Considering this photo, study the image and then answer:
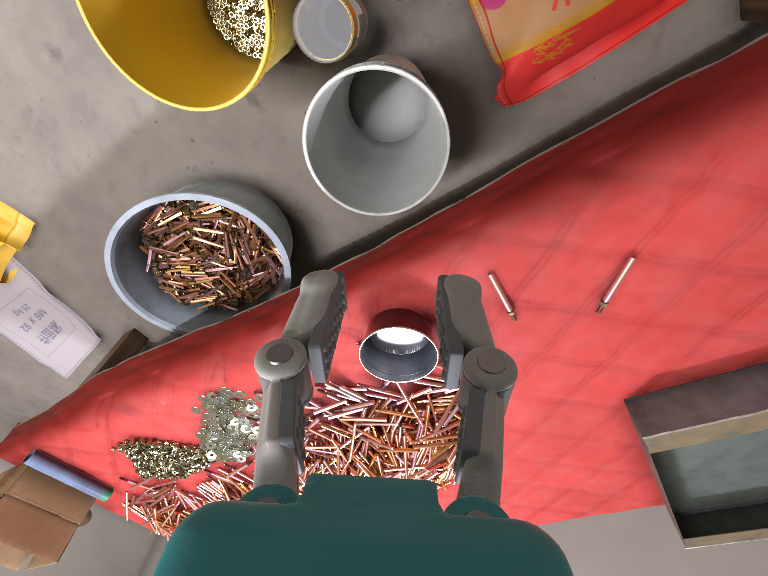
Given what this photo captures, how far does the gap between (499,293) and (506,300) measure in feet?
0.05

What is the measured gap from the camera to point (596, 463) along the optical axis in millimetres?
759

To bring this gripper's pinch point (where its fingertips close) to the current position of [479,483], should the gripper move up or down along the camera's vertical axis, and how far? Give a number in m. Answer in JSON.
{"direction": "down", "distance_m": 0.030}

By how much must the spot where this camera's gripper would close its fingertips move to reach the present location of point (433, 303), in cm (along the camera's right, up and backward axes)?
(6.8, -1.4, -42.0)

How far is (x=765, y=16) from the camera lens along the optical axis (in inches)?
24.60

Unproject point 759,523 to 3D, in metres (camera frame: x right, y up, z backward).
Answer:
(0.755, -0.474, -0.774)

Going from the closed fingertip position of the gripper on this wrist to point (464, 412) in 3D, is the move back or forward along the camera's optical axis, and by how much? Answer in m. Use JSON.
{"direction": "back", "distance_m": 0.034}

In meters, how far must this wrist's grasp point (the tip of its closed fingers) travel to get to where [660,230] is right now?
0.47

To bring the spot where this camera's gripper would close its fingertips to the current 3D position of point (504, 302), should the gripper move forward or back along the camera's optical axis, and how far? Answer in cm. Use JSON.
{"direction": "forward", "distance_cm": 39.8}

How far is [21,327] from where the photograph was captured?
4.221 feet

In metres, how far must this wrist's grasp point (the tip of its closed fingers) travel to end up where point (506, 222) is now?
0.38

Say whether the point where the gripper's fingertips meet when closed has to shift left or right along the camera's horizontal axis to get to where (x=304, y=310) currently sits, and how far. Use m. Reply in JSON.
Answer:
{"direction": "left", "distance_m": 0.024}

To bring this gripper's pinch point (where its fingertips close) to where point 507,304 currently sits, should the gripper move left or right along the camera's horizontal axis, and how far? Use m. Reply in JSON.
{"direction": "right", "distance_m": 0.165}

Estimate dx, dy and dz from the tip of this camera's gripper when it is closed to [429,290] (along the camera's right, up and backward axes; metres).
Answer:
(0.061, 0.004, -0.408)

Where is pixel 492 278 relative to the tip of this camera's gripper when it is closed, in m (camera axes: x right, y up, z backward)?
(0.138, 0.020, -0.377)

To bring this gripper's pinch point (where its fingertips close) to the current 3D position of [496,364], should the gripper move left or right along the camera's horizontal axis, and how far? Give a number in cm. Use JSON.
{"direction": "right", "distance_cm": 2.5}

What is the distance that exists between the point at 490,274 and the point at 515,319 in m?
0.09

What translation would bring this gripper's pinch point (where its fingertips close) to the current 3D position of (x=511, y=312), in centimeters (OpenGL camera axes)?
(17.3, -2.6, -40.7)

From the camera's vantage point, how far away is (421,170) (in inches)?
25.91
